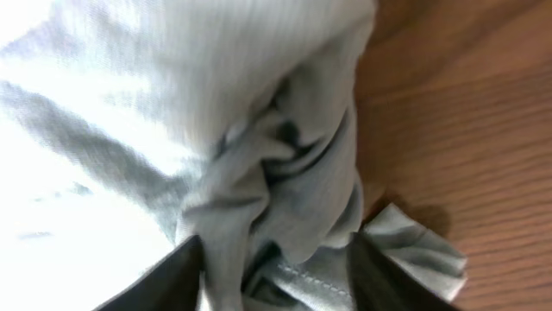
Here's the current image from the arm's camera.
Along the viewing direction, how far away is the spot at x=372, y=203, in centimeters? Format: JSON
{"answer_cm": 11.9}
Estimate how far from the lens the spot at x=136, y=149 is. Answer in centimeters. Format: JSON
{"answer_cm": 11.2}
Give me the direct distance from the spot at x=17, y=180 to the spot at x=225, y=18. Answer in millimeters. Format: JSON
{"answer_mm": 121}
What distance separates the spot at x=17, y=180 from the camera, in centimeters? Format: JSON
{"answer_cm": 12.6}
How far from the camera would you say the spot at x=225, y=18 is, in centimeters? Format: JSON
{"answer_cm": 9.1}
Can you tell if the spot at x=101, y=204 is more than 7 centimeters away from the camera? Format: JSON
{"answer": true}
